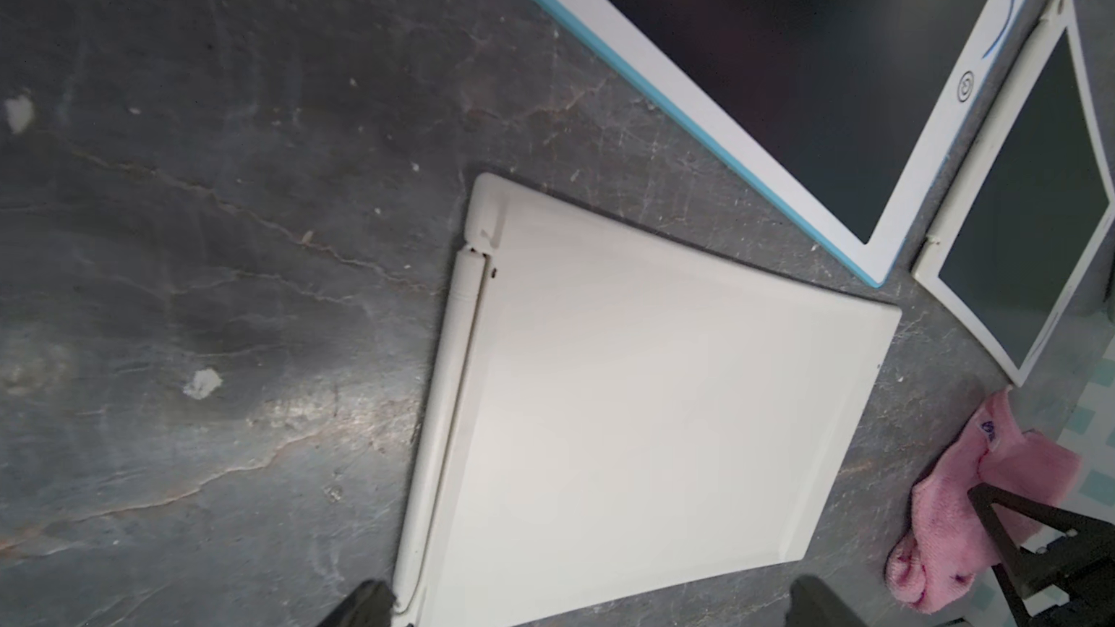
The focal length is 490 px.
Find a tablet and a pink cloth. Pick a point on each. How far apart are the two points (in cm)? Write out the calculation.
Tablet: pixel (809, 35), depth ~ 17.9 cm
Pink cloth: pixel (935, 562), depth ~ 36.1 cm
Difference across the image ~ 31.7 cm
Depth difference = 36.1 - 17.9 = 18.2 cm
Total distance = sqrt(difference across the image**2 + depth difference**2) = sqrt(31.7**2 + 18.2**2) = 36.6 cm
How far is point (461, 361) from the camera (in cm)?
15.3
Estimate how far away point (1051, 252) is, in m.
0.348
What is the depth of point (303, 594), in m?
0.152
